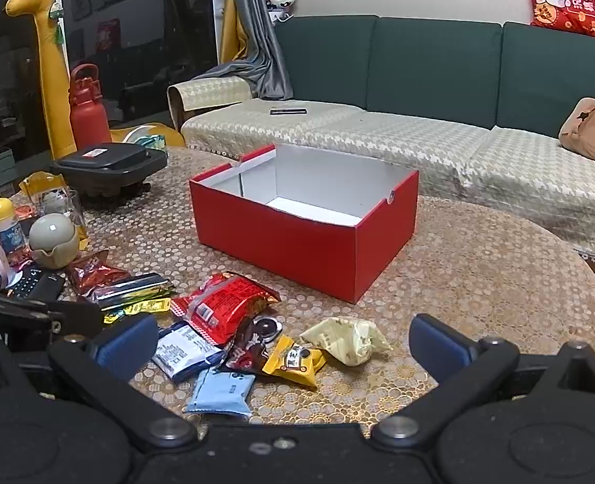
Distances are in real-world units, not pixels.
Point (242, 26) lies at a distance from point (99, 54) of about 82 centimetres.
Between point (553, 351) and point (42, 263), the distance is 72 centimetres.
Between point (566, 362) and point (242, 26), the one that comes first in depth is point (566, 362).
Point (73, 28) lies at roughly 156 centimetres from the camera.
Measured from the camera, point (42, 263) is 52 centimetres away.
distance from point (113, 111) to point (73, 28) is roughly 56 centimetres
The range from the camera to point (113, 111) is 198 centimetres.
The camera depth at point (99, 54) is 176 centimetres.
